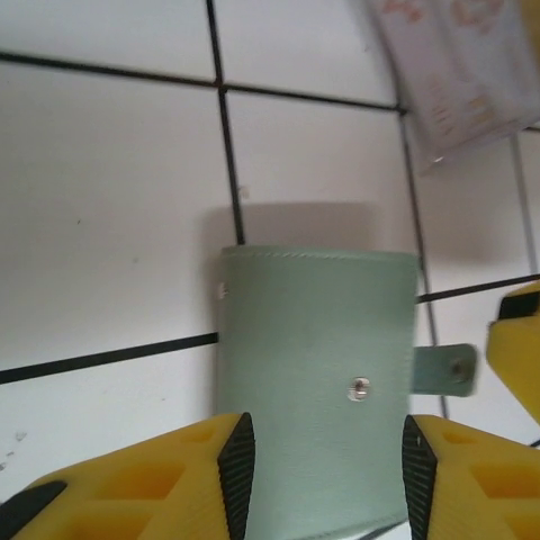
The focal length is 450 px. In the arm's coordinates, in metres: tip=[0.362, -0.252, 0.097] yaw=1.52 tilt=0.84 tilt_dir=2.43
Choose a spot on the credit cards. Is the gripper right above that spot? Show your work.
Credit cards: at (504, 56)
Going straight down, the gripper lands at: (195, 397)
Gap right in the picture ≈ 0.123 m
Gap up in the picture ≈ 0.155 m
Picture right, in the arm's axes = (cos(yaw), sin(yaw)) = (cos(1.52), sin(1.52)) = (0.051, 0.999)
Picture up, in the arm's axes = (-sin(yaw), cos(yaw)) = (-0.999, 0.051)
Move = gap right × picture right + gap up × picture up = 0.123 × (0.051, 0.999) + 0.155 × (-0.999, 0.051) = (-0.149, 0.131) m
Goal = tip + move = (0.362, -0.252) + (-0.149, 0.131) = (0.213, -0.121) m
Length of the move = √((-0.149)² + 0.131²) = 0.198 m
Lined up (within 0.02 m)? 0.198 ≥ 0.02, so no
